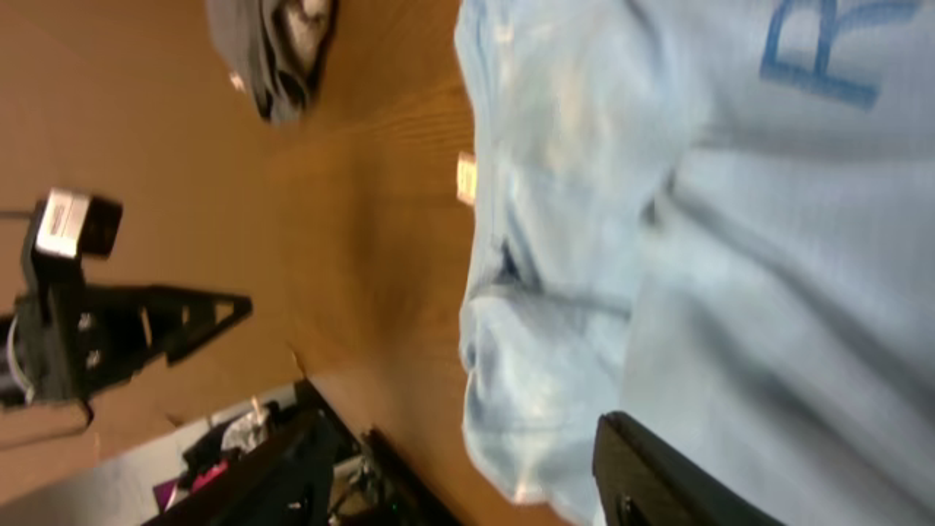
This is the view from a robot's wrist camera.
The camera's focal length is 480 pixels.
Do you know how far the fingertips are from the cloth at x=699, y=294, in cm? Answer in JSON. -> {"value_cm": 10}
